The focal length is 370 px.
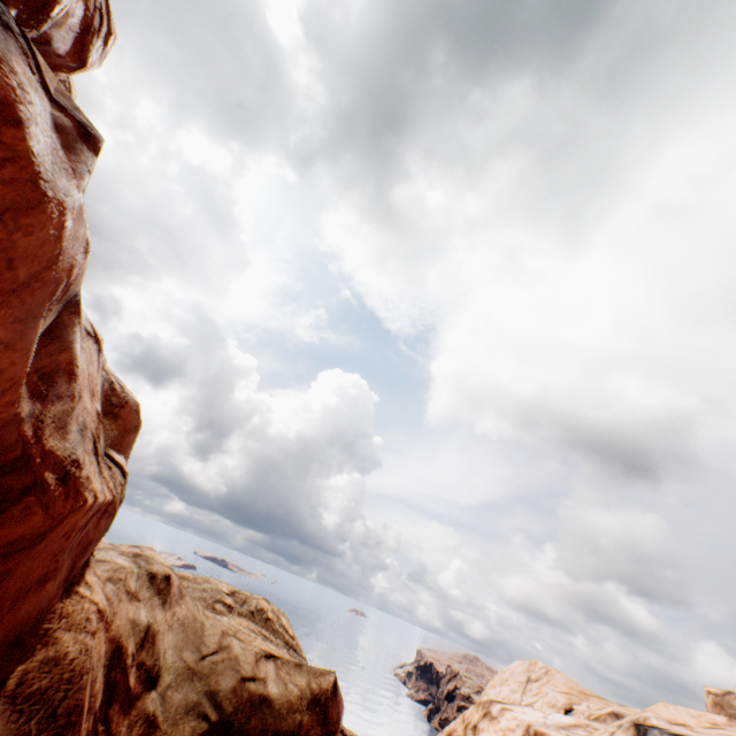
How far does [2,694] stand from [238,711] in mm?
4665

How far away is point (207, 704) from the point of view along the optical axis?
278 inches

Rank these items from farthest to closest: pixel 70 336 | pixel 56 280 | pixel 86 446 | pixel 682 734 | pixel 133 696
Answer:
pixel 682 734 > pixel 133 696 > pixel 86 446 > pixel 70 336 > pixel 56 280

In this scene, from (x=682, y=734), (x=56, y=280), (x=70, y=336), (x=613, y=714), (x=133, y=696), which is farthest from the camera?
(x=613, y=714)

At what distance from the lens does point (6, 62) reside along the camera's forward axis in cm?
270

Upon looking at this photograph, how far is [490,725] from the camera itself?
26312mm

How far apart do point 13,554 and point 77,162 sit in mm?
4144

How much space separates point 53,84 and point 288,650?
13887 mm

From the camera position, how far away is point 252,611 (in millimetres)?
12305

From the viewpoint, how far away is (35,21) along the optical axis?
4.09 m

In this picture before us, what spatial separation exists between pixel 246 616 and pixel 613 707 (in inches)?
1851

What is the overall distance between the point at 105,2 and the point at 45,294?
4.90 m

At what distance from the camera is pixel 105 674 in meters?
5.79

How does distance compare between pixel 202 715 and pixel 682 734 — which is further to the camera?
pixel 682 734

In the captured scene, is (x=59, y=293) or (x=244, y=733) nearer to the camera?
(x=59, y=293)

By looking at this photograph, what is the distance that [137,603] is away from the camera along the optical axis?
769 centimetres

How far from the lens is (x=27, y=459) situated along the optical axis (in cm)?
392

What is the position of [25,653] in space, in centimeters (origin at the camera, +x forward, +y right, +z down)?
(438, -407, 340)

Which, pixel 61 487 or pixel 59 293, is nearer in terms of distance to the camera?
pixel 59 293

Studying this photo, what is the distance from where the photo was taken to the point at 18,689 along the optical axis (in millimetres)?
4090

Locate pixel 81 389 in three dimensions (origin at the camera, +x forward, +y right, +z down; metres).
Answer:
(5.48, -4.27, 0.32)

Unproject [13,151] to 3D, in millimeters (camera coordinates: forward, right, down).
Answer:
(2779, -2679, -1637)

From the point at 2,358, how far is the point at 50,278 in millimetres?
863
